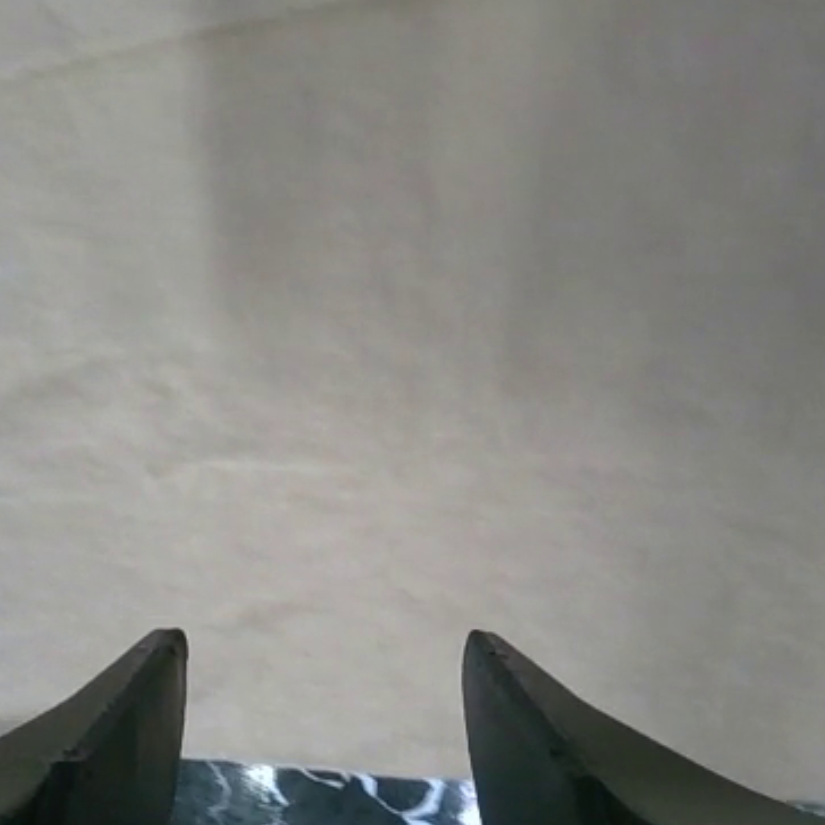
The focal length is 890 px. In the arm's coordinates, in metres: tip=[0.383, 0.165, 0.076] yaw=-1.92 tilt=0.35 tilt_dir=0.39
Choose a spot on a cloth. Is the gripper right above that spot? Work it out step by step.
Cloth: at (330, 328)
Spot straight below the gripper: (394, 457)
Offset right in the picture ~ -0.014 m
Offset up in the picture ~ 0.030 m
Picture right, in the arm's axes = (cos(yaw), sin(yaw)) = (cos(-1.92), sin(-1.92)) = (-0.342, -0.940)
Picture up, in the arm's axes = (-sin(yaw), cos(yaw)) = (0.940, -0.342)
Move = offset right * picture right + offset up * picture up = -0.014 * (-0.342, -0.940) + 0.030 * (0.940, -0.342) = (0.033, 0.003) m
Goal = tip + move = (0.383, 0.165) + (0.033, 0.003) = (0.416, 0.168) m
Length of the move = sqrt(0.033**2 + 0.003**2) = 0.033 m
Lined up (within 0.02 m)? 0.033 >= 0.02, so no
